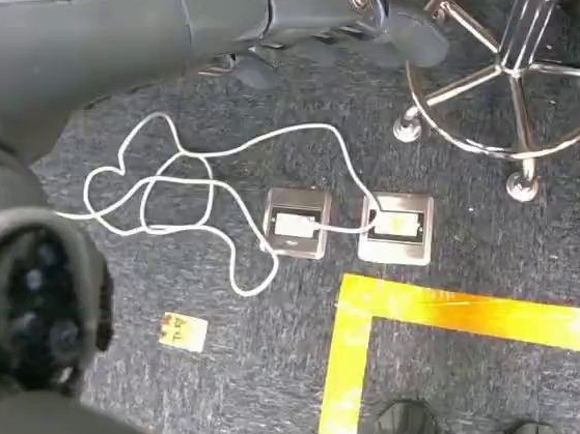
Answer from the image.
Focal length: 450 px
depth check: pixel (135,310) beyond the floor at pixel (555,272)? Yep
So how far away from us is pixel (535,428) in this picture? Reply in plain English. The scene depth at pixel (535,428) is 20.9 inches.
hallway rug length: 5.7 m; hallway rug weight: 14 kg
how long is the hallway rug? the hallway rug is 5.7 m long.
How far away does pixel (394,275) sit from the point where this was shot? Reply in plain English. In camera coordinates, pixel (394,275) has a depth of 25.0 inches.
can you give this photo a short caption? a robot's view down at a dark grey floor with a tangled white cable and yellow tape.
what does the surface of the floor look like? it's dark grey with lighter speckles and streaks all over.
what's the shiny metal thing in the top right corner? it looks like the base of a chrome stool or chair, with a ring around its legs.
